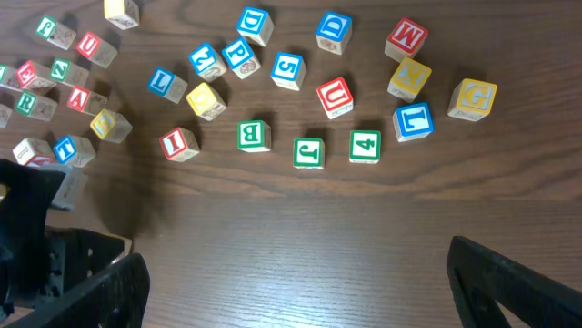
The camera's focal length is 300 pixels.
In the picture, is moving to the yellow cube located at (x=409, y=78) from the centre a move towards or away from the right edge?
towards
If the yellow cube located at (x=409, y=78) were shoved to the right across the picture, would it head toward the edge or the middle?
the edge
